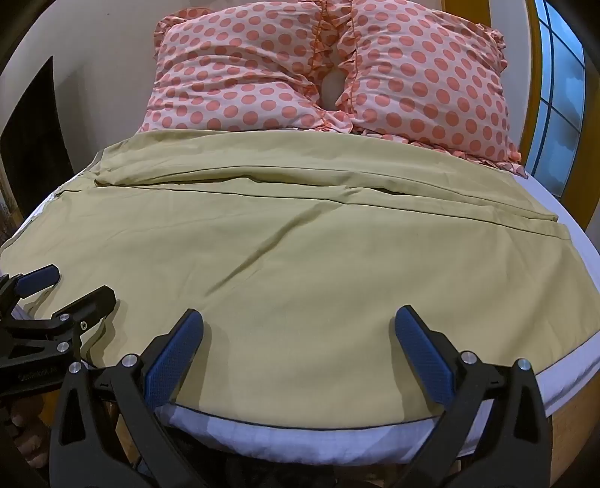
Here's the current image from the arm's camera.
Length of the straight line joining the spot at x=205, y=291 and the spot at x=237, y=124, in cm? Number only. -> 36.3
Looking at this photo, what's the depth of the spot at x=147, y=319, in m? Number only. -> 0.111
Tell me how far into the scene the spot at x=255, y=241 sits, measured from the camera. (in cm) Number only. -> 15.7
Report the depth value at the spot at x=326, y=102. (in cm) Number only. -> 50.4
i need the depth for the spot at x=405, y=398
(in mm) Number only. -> 81
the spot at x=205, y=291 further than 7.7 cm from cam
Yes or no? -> Yes.
